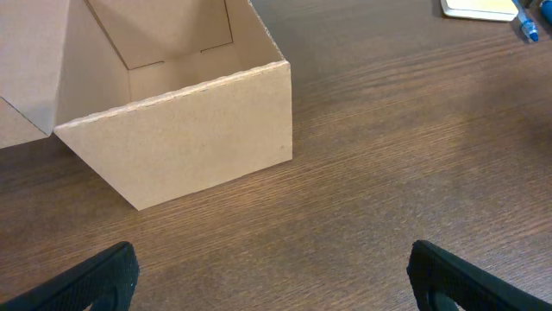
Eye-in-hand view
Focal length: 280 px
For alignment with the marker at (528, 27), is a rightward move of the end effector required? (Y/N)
Y
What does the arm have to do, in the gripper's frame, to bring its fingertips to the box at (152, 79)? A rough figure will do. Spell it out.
Left by one hundred forty millimetres / up by twelve millimetres / forward by two hundred forty-nine millimetres
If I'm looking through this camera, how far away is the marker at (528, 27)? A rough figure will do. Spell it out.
Three hundred thirty-one millimetres
